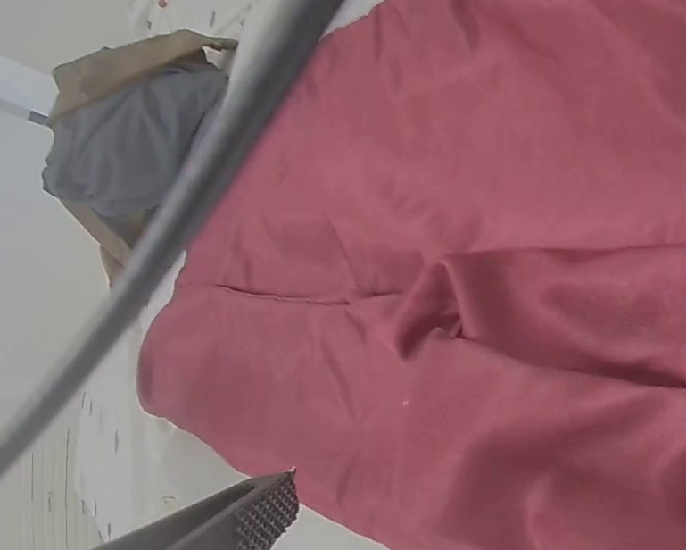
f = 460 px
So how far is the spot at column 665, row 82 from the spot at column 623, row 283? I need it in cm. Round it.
8 cm
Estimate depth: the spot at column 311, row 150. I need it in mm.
335 mm
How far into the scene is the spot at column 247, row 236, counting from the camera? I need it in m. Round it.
0.39 m
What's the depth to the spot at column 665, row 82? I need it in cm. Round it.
12 cm
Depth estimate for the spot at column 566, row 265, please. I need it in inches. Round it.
5 in
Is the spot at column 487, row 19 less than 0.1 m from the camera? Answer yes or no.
no
